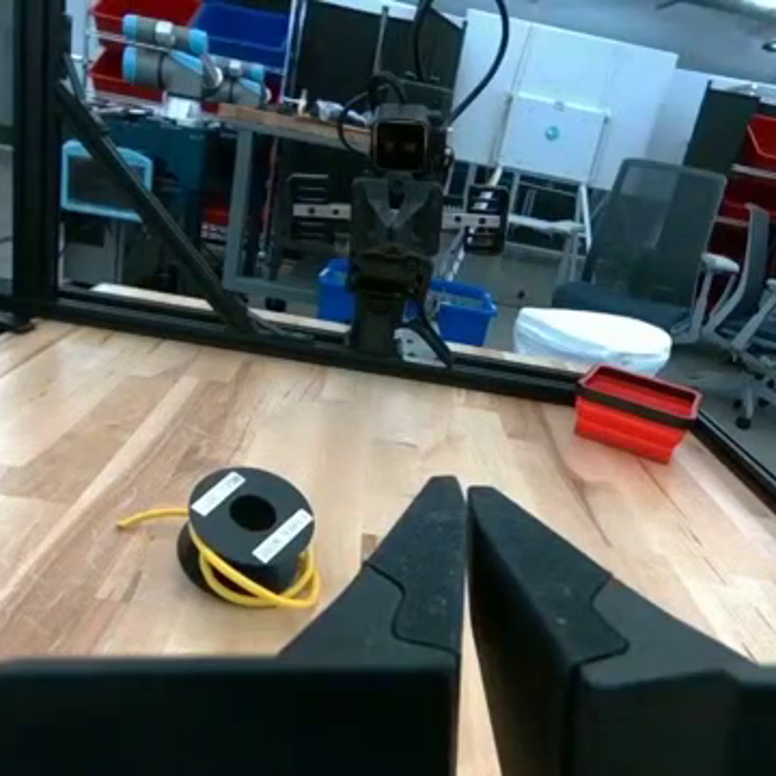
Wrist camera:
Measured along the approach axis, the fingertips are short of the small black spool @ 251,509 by 9.6 in.
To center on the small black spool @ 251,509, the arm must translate left.
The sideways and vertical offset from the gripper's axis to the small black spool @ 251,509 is 3.7 in to the left and 5.6 in down.
